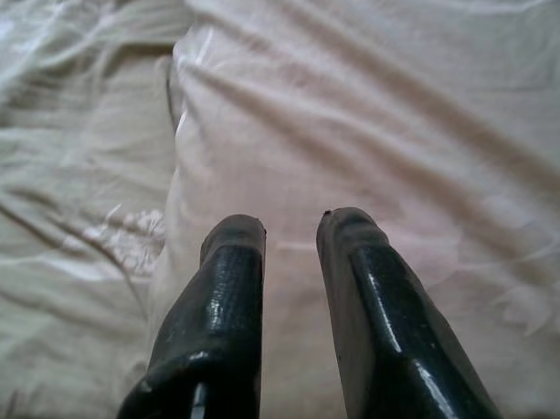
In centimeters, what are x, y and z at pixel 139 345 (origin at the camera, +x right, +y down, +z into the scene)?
(-11.1, 10.7, 28.6)

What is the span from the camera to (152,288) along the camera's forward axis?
29.7cm

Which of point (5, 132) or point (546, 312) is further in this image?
point (5, 132)

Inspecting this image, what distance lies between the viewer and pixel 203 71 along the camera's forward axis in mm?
275

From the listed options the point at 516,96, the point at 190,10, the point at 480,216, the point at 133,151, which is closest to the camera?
the point at 480,216

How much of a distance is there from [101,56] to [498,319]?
484 mm

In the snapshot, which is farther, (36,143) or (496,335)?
(36,143)

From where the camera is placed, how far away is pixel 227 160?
229 mm

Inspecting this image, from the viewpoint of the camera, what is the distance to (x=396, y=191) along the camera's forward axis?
216 mm

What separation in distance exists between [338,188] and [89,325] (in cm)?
23.0

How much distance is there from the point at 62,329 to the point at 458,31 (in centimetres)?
39.4

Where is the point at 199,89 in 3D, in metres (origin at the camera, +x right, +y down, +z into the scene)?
(-0.059, -0.088, 0.265)

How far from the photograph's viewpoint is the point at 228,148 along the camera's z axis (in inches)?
9.21

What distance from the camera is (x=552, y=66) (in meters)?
0.280

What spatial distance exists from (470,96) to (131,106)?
340mm

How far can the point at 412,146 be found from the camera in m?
0.230

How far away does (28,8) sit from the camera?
0.481 metres

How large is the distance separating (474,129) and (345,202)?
107 millimetres

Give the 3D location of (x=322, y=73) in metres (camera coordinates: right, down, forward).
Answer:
(0.030, -0.098, 0.263)

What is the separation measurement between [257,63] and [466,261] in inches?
7.82

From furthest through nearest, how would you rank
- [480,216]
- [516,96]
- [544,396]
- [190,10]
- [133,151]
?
[133,151]
[190,10]
[516,96]
[480,216]
[544,396]

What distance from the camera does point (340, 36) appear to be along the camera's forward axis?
0.282 m
